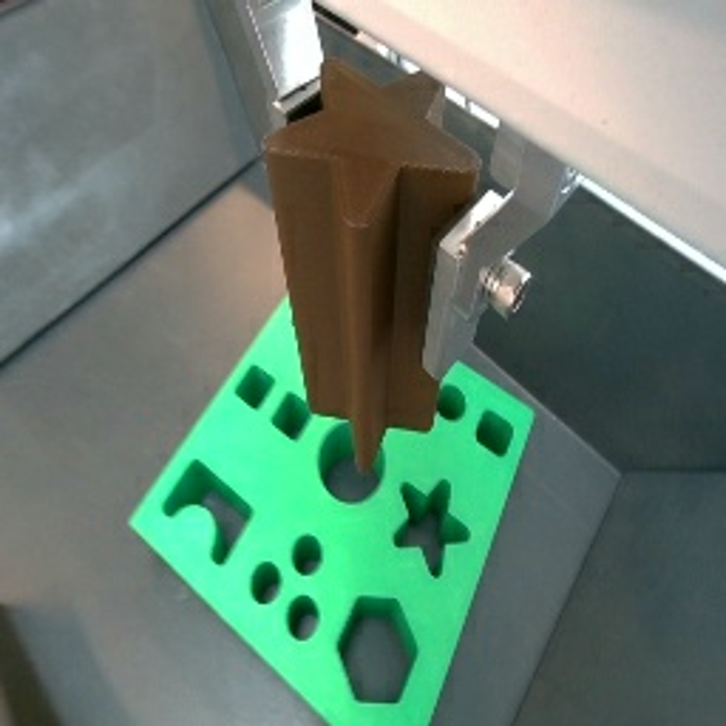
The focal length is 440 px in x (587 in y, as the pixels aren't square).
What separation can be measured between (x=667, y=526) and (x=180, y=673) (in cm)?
37.9

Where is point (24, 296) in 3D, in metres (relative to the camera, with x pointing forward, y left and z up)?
(0.441, 0.333, 0.050)

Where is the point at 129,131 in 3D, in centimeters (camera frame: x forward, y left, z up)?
(49.4, 25.4, 19.5)

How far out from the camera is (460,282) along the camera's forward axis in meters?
0.11

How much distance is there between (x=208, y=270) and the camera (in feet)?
1.62

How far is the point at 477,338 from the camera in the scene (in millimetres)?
450

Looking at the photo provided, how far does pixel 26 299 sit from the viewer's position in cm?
44.3

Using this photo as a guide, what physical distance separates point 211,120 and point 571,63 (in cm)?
55.7

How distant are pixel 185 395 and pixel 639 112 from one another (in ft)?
1.38

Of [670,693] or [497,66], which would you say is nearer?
[497,66]

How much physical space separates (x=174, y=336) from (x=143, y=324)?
3.7cm

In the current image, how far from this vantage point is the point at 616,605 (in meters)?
0.32

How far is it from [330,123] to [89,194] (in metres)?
0.46

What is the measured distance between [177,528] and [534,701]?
0.898ft

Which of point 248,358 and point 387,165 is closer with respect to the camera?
point 387,165

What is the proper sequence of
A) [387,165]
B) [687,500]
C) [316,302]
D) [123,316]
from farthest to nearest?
1. [123,316]
2. [687,500]
3. [316,302]
4. [387,165]

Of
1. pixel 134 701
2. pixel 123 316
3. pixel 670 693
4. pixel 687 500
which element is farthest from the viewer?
pixel 123 316

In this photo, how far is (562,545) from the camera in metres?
0.37

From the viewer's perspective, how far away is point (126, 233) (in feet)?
1.61

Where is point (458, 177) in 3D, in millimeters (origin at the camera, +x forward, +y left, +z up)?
(107, -25, 34)

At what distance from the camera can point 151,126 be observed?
19.94 inches

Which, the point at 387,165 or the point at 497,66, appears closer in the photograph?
the point at 497,66

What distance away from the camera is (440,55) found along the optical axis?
0.255 ft
